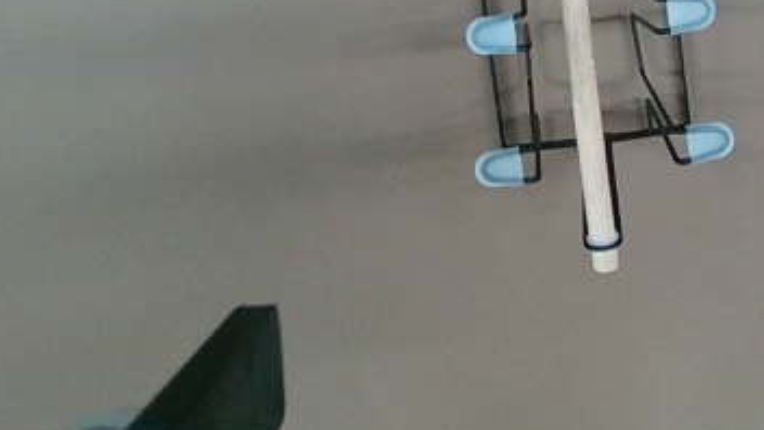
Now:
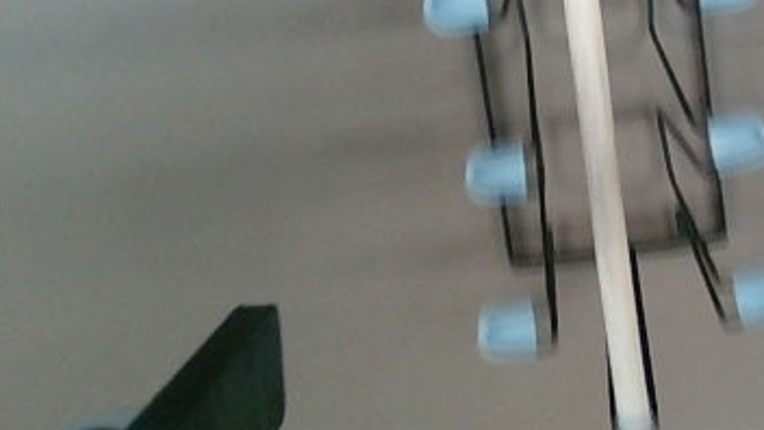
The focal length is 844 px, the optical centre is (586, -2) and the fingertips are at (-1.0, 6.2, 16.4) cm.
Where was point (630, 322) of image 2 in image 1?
[600, 157]
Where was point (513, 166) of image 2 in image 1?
[505, 25]
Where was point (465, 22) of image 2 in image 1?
out of view
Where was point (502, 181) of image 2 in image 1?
[496, 39]
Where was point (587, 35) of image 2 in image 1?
out of view
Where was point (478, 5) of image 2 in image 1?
out of view
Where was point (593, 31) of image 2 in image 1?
out of view
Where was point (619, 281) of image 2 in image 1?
[591, 128]
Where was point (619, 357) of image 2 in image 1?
[590, 179]
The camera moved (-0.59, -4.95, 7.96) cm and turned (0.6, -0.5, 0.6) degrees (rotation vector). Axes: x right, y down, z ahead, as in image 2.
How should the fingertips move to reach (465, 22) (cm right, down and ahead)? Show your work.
Same point in image 1: out of view, so can't triangulate
Depth ≈ 34.8 cm
Right of the camera = (x − centre x) × depth / focal length = (465 − 586) × 34.8 / 844 = -5.0 cm
Down from the camera = (y − centre y) × depth / focal length = (22 − (-2)) × 34.8 / 844 = 1.0 cm
Offset = (right, down, depth) − fingertips = (-5.0, 1.0, 34.8) − (-1.0, 6.2, 16.4) = (-4.0, -5.2, 18.4) cm
Would the fingertips close on that exact spot? no
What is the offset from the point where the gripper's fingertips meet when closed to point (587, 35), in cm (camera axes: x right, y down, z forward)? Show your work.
Same point in image 1: out of view, so can't triangulate
Depth ≈ 33.5 cm
Right of the camera = (x − centre x) × depth / focal length = (587 − 586) × 33.5 / 844 = 0.0 cm
Down from the camera = (y − centre y) × depth / focal length = (35 − (-2)) × 33.5 / 844 = 1.5 cm
Offset = (right, down, depth) − fingertips = (0.0, 1.5, 33.5) − (-1.0, 6.2, 16.4) = (1.0, -4.7, 17.1) cm
Would the fingertips close on that exact spot? no
